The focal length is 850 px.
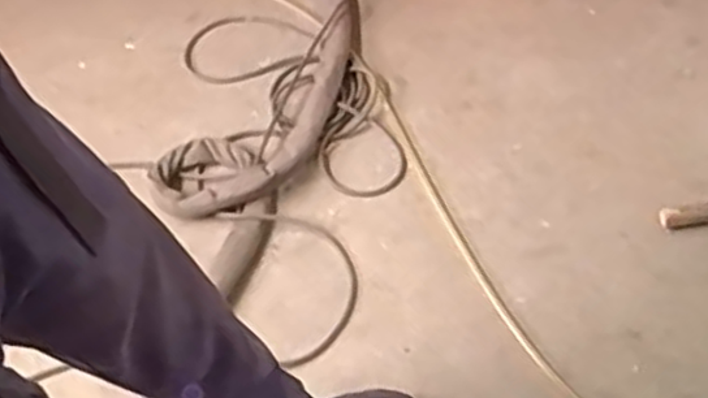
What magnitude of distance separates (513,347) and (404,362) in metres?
0.174

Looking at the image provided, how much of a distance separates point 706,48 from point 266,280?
1011mm

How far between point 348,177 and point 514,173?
1.006ft

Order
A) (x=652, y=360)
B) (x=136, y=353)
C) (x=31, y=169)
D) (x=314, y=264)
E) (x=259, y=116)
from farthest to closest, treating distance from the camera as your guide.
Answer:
1. (x=259, y=116)
2. (x=314, y=264)
3. (x=652, y=360)
4. (x=136, y=353)
5. (x=31, y=169)

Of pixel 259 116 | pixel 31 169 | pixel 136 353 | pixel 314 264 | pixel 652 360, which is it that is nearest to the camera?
pixel 31 169

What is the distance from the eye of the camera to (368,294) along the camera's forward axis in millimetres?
1419

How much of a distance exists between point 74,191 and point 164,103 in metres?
1.205

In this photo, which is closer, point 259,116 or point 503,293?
point 503,293

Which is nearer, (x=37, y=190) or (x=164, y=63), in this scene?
(x=37, y=190)

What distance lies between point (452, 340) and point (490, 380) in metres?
0.090

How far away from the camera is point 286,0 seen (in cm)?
192.4

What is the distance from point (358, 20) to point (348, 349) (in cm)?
79.9

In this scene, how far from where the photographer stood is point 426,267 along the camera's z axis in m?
1.429

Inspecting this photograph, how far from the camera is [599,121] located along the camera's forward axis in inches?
63.29

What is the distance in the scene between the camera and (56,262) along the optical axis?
1.821ft

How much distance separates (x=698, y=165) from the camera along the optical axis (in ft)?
4.947

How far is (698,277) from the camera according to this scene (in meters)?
1.377

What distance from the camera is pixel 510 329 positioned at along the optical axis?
133.7cm

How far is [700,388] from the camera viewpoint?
1244 mm

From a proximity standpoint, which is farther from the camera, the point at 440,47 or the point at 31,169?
the point at 440,47

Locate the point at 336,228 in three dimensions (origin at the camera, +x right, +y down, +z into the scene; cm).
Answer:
(-3.0, 5.2, 150.1)

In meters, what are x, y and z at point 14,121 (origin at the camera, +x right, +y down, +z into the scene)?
(-0.202, -0.046, 0.520)

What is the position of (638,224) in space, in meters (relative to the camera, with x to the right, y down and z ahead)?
(0.491, 0.044, 1.442)
